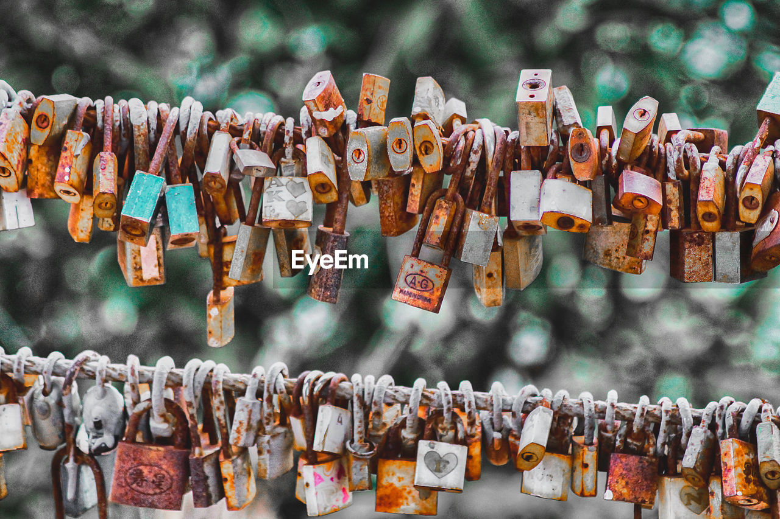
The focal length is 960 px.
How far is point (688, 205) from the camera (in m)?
0.519
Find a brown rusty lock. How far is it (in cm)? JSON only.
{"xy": [152, 464], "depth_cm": 57.9}
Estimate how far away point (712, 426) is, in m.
0.551
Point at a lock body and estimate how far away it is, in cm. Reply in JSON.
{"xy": [401, 489], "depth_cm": 58.2}
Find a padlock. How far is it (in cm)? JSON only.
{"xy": [200, 452], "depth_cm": 58.1}
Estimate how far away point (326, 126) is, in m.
0.518
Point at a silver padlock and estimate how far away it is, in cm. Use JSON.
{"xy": [103, 413], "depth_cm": 58.5}
